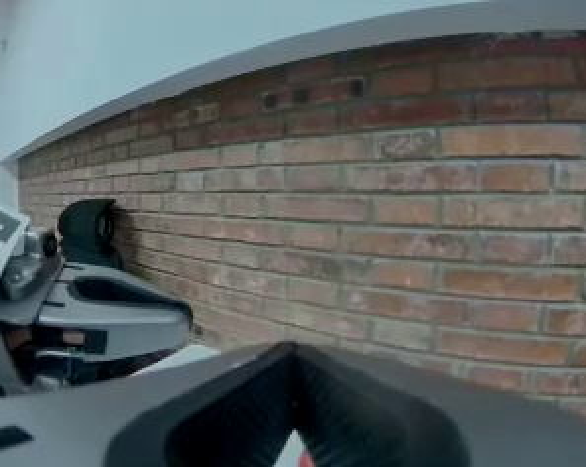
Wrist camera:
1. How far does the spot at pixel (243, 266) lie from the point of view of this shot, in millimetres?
686 millimetres
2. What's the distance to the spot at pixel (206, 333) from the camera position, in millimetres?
788 millimetres
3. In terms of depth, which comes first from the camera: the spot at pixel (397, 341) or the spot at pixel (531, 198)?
the spot at pixel (531, 198)
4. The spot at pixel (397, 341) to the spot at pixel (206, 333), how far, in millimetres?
506 millimetres
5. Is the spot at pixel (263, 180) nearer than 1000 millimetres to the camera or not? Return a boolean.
true
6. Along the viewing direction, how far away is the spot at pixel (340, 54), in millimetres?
498 millimetres
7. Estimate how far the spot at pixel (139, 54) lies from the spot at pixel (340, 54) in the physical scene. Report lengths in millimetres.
470 millimetres
